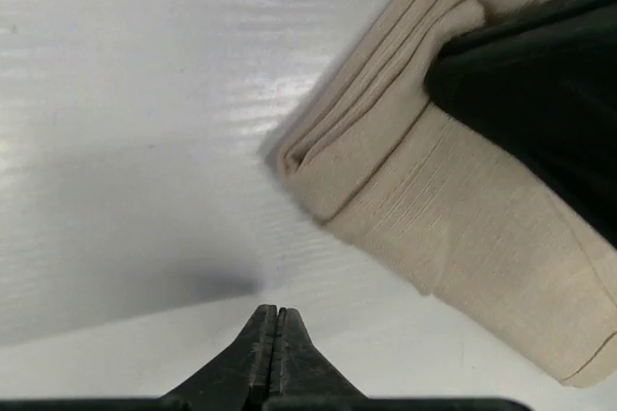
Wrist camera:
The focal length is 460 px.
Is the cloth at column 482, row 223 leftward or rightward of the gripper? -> Right!
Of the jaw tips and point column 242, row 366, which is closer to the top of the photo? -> The jaw tips are nearer the top of the photo than point column 242, row 366.
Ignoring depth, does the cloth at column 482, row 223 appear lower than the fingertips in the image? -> No.
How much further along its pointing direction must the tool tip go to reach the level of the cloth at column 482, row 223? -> Something like 3.9 centimetres.
